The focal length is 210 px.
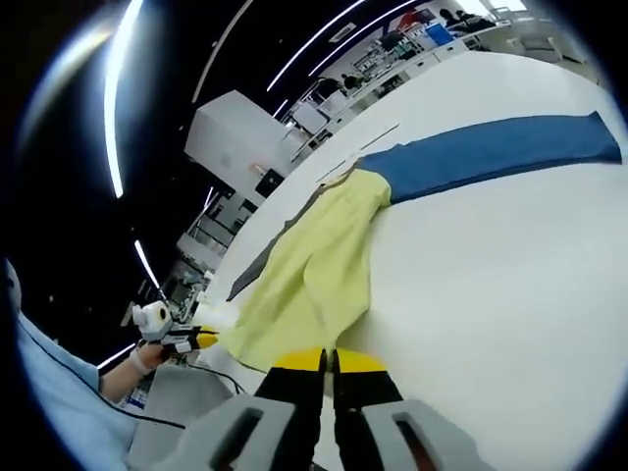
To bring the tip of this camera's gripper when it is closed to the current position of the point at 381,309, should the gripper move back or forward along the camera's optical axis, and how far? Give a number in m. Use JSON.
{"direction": "forward", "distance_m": 0.031}

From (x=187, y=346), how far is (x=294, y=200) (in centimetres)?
53.1

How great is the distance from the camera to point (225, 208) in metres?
4.90

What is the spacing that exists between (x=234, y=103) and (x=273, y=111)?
114.05 inches

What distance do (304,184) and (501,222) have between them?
2.173 feet

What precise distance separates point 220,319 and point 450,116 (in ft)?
2.44

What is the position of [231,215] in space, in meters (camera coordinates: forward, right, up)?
(4.963, -2.433, 0.906)

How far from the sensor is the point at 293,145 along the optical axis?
2.43m

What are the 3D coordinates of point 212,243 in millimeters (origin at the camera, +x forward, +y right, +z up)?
(5217, -3145, 176)

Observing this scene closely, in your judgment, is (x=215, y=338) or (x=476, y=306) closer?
(x=476, y=306)

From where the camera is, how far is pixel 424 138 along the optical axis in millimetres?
258

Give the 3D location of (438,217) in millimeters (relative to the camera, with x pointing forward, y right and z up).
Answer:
(166, 103, 30)

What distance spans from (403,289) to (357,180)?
9.72 inches

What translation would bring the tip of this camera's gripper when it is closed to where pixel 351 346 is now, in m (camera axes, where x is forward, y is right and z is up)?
(0.029, 0.011, -0.025)

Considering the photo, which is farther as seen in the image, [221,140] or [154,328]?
[221,140]

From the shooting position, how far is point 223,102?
2287 mm

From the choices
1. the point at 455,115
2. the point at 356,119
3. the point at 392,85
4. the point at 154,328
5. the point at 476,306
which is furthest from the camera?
the point at 392,85

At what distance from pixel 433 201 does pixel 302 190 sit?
0.54 meters

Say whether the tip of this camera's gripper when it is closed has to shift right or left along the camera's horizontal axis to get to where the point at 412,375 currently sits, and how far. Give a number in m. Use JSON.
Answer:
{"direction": "right", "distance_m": 0.044}

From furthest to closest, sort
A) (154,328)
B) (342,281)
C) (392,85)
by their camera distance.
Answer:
(392,85) > (154,328) > (342,281)

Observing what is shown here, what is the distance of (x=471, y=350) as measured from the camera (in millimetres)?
85

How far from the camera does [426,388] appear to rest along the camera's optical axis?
0.300 feet

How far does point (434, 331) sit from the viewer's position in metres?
0.11

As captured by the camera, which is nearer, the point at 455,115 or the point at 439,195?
the point at 439,195

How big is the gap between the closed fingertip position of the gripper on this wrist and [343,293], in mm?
64

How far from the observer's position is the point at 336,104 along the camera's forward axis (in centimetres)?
191.2

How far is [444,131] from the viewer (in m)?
0.23
